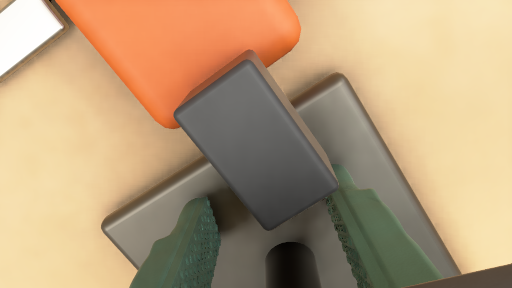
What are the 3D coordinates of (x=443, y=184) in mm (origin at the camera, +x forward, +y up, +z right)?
(197, -20, 95)

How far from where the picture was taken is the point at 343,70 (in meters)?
0.178

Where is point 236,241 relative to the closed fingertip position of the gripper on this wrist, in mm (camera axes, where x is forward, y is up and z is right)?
(9, -19, -16)

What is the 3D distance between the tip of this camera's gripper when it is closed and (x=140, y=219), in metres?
0.063

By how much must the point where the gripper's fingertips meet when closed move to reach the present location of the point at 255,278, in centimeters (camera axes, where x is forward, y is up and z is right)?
(1.7, -4.0, -0.6)

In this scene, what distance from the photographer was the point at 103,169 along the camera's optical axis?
0.197 m

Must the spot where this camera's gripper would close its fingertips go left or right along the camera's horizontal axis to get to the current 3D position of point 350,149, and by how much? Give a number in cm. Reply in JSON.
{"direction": "right", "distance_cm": 3.6}

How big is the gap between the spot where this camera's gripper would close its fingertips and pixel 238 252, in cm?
3.2

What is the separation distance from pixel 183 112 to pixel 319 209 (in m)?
0.105

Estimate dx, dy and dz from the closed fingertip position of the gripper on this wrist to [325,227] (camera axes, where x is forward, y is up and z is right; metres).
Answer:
(0.006, -0.012, 0.028)

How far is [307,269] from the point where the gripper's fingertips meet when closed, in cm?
3.3

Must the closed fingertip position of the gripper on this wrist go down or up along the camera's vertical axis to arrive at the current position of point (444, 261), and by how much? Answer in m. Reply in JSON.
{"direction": "down", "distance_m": 0.030}

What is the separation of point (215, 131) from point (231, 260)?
111 millimetres

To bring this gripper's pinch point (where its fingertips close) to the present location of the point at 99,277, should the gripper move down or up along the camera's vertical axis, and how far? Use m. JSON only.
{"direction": "down", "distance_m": 0.046}

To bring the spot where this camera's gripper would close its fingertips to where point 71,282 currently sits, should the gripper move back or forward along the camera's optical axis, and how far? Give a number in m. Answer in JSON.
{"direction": "forward", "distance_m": 0.038}

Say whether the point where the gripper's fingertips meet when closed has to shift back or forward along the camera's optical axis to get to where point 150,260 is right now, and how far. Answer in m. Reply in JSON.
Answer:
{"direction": "back", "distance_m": 0.052}

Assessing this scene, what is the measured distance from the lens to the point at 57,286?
222 millimetres

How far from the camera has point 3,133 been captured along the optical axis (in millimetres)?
191

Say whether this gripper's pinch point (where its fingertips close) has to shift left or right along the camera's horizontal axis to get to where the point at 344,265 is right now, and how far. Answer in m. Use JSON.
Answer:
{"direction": "right", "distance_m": 0.039}

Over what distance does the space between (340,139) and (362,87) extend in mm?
28
